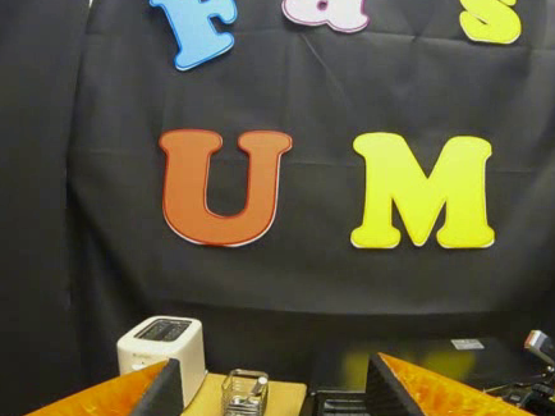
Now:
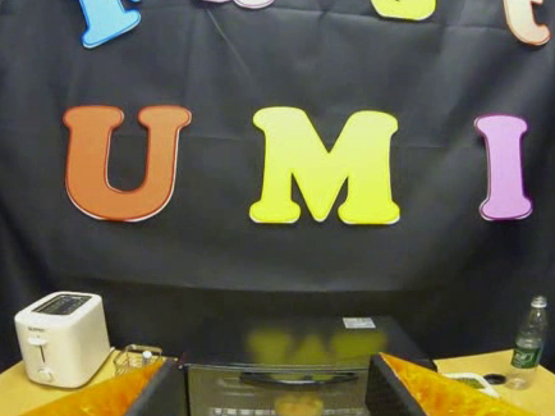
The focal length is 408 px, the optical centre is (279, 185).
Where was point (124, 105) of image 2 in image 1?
[223, 129]
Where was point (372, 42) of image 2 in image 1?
[464, 67]
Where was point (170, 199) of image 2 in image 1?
[272, 224]
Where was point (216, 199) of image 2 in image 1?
[318, 224]
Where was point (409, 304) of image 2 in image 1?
[500, 324]
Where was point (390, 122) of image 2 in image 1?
[485, 146]
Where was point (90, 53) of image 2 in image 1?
[183, 75]
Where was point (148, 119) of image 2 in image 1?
[248, 144]
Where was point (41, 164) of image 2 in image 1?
[136, 187]
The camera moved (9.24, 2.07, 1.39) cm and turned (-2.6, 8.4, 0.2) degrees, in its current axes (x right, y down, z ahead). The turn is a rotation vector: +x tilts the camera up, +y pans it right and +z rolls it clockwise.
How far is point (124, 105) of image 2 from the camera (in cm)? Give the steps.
Match in image 1: (223, 129)
Lens distortion: too large to triangulate
Estimated depth ≈ 86.6 cm
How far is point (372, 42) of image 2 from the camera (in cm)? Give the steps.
Match in image 1: (464, 67)
Lens distortion: too large to triangulate
Estimated depth ≈ 90.1 cm
